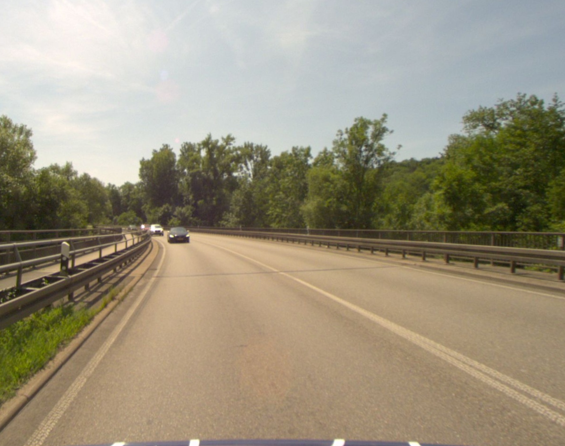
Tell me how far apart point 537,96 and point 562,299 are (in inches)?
1046

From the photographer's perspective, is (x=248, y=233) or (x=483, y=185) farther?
(x=248, y=233)

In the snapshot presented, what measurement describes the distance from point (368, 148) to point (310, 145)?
61.1 ft

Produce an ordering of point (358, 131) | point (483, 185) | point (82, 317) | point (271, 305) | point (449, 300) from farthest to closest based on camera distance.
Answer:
point (358, 131), point (483, 185), point (449, 300), point (271, 305), point (82, 317)

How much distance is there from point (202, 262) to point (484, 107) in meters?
78.9

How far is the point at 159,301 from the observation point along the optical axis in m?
9.12

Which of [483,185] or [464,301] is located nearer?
[464,301]

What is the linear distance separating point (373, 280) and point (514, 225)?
20.7 m

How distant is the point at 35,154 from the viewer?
36369mm

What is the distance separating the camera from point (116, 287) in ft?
34.7

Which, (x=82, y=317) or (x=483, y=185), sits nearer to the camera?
(x=82, y=317)

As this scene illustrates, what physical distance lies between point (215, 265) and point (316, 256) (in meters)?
5.04

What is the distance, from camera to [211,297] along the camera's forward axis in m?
9.46

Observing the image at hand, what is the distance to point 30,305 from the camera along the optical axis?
474 centimetres

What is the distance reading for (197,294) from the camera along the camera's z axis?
1012cm

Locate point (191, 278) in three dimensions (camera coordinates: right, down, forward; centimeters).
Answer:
(-298, 176, 1322)

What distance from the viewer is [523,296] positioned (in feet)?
32.0

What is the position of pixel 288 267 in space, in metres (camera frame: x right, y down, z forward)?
(0.05, 1.59, 15.53)

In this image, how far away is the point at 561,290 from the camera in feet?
32.8

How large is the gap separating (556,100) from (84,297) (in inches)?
1210

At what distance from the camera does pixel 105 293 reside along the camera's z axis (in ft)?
31.1

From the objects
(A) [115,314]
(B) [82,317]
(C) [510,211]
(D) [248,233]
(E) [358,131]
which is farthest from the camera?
(D) [248,233]

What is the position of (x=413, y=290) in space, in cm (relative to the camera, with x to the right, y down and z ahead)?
(280, 154, 1057)
